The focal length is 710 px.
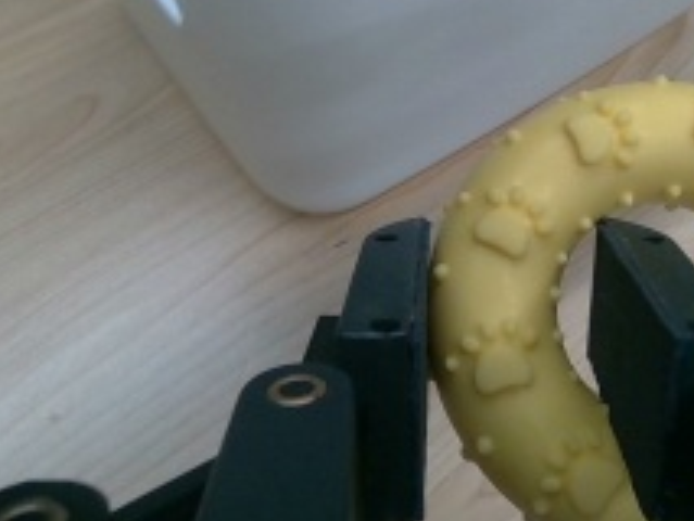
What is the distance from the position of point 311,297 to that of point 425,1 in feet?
0.422

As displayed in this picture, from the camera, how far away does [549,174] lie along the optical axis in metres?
0.089

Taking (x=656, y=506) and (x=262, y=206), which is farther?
(x=262, y=206)

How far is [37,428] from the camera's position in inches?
10.15

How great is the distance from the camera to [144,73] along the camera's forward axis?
0.317m

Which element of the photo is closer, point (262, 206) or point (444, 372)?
point (444, 372)

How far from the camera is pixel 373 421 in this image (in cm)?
7.7

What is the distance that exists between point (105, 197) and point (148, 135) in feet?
0.104

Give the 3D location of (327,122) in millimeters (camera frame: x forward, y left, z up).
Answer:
(219, 5, 43)

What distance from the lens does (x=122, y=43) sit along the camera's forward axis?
0.323 metres

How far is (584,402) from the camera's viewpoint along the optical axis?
0.089 meters

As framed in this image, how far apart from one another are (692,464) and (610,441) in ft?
0.052

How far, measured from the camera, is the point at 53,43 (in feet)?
1.061

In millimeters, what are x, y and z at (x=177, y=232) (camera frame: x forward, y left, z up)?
(287, 65, 11)

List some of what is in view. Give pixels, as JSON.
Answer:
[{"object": "yellow rubber ring toy", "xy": [568, 337]}]

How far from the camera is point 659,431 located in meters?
0.073

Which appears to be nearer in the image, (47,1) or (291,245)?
(291,245)

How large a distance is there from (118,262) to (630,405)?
0.768 feet
